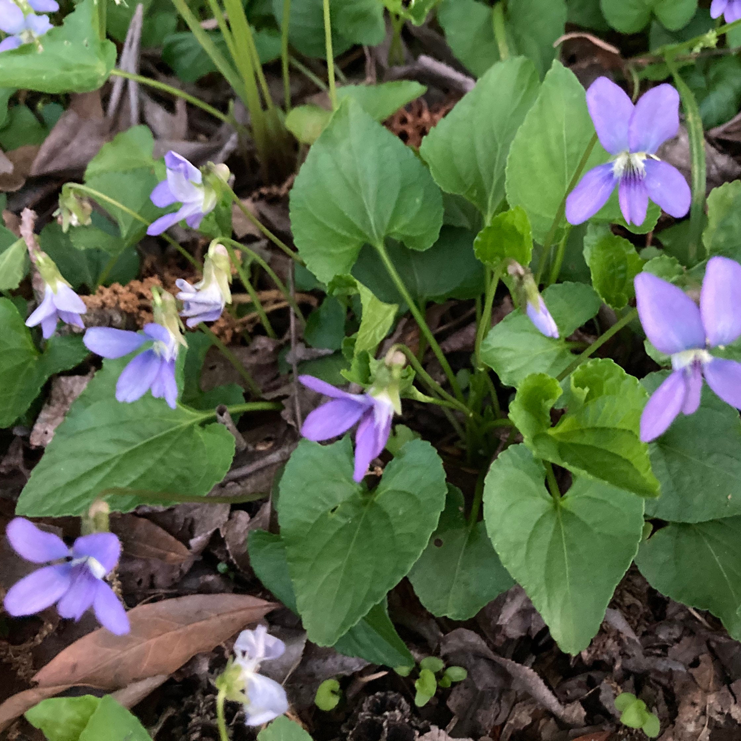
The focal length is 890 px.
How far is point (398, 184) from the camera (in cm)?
17.8
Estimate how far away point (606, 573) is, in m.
0.146
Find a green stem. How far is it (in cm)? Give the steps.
Location: (696, 163)
Endpoints: (669, 56), (694, 264)
Apparent size = √((694 - 669)² + (264 - 56)²) = 209 px
Physical size ≈ 4.4 cm
Depth = focal length × physical size / apparent size = 890 × 4.4 / 209 = 18.7 cm
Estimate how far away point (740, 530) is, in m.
0.166
